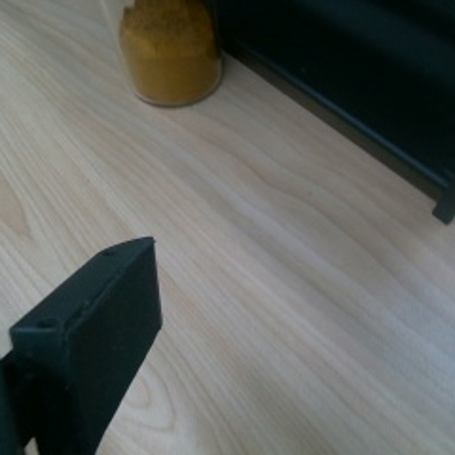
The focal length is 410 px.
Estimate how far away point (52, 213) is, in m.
0.210
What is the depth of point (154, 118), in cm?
24.5
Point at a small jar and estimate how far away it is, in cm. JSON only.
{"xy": [163, 29], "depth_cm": 21.1}
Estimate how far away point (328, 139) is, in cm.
24.0
